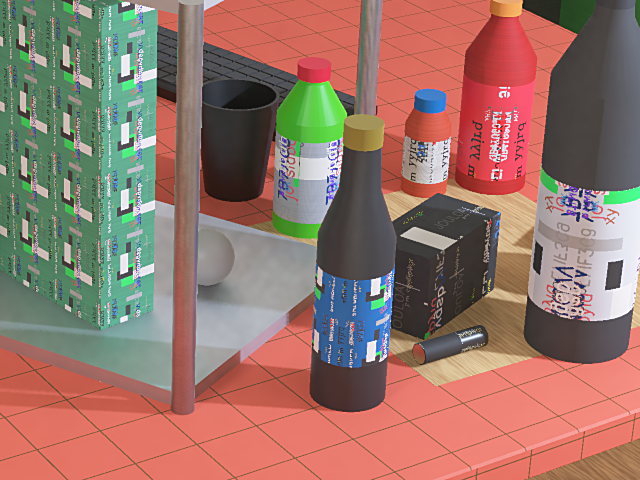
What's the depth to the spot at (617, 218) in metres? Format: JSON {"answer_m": 1.61}
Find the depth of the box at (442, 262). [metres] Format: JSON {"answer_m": 1.67}
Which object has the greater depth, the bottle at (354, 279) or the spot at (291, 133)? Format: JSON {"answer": "spot at (291, 133)"}
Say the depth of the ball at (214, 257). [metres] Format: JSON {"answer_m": 1.70}
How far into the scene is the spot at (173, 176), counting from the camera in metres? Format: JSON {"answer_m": 1.96}
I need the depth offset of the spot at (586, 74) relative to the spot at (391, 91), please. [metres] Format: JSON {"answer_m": -0.61}
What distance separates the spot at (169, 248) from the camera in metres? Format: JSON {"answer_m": 1.79}
